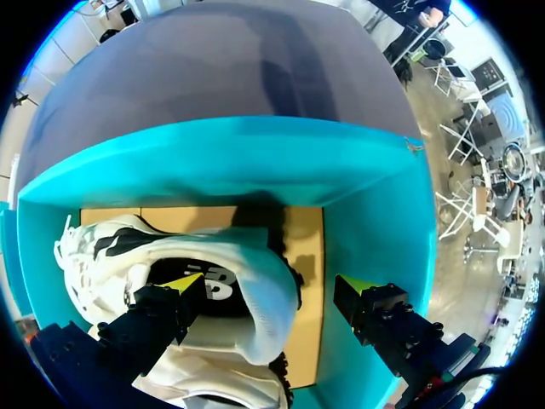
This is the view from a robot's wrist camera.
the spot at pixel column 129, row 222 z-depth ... 14.8 cm
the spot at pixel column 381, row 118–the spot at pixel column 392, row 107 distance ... 5.4 cm
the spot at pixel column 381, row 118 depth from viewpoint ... 22.3 cm
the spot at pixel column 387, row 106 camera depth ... 22.8 cm
